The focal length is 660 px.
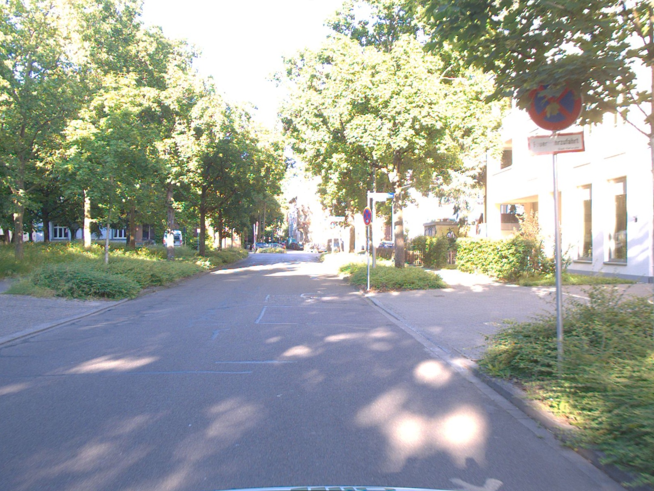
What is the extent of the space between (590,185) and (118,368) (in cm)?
2332

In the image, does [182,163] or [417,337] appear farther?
[182,163]

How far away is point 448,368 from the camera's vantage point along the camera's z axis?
824 centimetres

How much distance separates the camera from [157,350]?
970 cm

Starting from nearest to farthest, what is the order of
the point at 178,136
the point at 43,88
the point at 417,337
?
the point at 417,337 → the point at 43,88 → the point at 178,136

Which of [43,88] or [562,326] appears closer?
[562,326]

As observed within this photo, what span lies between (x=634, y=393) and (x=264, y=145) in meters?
37.9

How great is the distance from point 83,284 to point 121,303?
1224 millimetres

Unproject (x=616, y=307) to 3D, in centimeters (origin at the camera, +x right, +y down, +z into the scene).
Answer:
(332, 68, 767)

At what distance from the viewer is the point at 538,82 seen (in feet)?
22.4

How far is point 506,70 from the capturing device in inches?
312

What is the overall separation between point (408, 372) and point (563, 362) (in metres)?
2.28

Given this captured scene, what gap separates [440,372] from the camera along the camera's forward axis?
26.8 feet

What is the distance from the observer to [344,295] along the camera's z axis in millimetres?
20389

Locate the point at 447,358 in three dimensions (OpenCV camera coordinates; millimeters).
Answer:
(1638, 1458, 9021)

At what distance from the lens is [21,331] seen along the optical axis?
1195 cm

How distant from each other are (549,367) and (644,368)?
44.5 inches

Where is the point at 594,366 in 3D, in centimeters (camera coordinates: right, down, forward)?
(238, 103, 596)

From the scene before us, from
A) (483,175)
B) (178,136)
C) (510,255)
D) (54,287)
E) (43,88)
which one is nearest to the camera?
(54,287)

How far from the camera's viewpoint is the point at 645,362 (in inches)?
221

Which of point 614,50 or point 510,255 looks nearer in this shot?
point 614,50

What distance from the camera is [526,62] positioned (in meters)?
7.87

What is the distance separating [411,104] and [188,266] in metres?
15.6
